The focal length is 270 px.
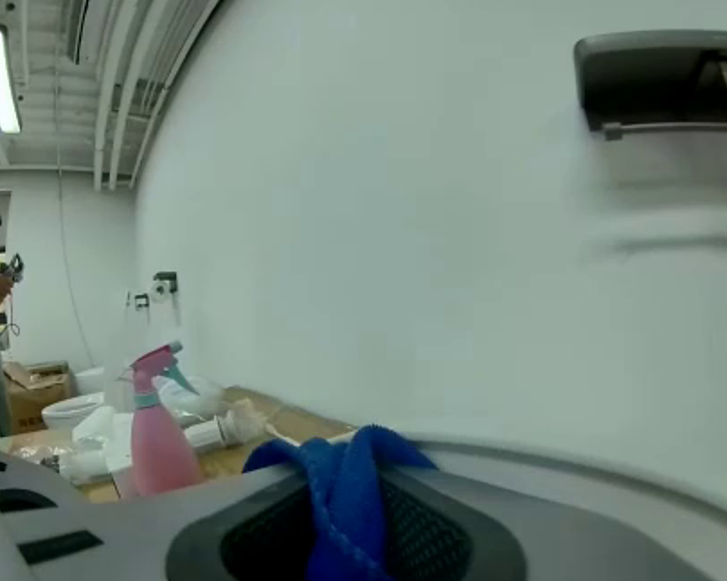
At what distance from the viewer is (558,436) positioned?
24.9 cm

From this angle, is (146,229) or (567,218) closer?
(567,218)

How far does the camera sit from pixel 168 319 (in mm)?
1442

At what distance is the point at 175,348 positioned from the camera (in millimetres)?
287

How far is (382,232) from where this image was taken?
0.421 metres

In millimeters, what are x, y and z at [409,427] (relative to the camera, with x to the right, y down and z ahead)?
(72, 208, 381)

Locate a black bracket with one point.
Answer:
[709,78]

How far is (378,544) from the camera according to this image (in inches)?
2.70

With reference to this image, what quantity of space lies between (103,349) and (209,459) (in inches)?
136.67

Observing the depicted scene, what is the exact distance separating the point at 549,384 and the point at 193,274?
4.048ft

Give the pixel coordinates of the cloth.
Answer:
(341, 562)

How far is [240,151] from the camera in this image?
75.4 cm

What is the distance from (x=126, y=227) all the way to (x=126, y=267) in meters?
0.514

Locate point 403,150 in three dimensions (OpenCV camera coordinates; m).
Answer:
(0.061, -0.213, 0.396)

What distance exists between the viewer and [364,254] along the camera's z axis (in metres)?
0.443

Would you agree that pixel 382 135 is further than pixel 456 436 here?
Yes

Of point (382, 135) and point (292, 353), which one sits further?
point (292, 353)

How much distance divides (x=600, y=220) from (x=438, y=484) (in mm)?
314

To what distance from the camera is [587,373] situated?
0.239 metres
